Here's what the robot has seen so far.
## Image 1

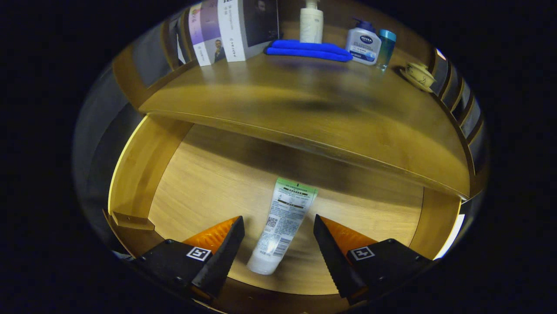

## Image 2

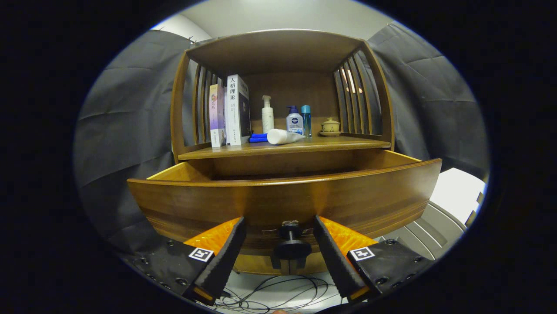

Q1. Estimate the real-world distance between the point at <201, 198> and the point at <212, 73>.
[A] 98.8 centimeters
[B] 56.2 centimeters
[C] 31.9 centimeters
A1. B

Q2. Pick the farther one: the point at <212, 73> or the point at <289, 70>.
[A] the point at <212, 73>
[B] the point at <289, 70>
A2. B

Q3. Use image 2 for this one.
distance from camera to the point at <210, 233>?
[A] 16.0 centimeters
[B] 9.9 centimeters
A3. B

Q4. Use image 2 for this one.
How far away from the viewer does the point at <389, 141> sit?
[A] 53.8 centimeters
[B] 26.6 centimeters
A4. B

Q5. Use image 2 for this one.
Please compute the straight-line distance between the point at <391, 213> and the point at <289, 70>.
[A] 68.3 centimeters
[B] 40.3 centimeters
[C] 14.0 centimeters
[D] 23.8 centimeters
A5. A

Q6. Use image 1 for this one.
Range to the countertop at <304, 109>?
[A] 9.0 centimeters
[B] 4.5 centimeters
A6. A

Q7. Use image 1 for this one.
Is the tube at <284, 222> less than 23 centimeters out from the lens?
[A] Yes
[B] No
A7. A

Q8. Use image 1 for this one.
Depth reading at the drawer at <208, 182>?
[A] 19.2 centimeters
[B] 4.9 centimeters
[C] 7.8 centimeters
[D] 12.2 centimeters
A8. A

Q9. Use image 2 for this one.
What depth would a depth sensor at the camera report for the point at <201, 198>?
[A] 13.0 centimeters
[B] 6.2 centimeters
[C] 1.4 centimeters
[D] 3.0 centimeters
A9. A

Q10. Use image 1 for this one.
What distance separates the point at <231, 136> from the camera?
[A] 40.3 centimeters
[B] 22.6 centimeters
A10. B

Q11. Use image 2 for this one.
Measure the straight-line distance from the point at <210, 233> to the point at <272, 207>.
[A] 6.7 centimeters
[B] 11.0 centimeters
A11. A

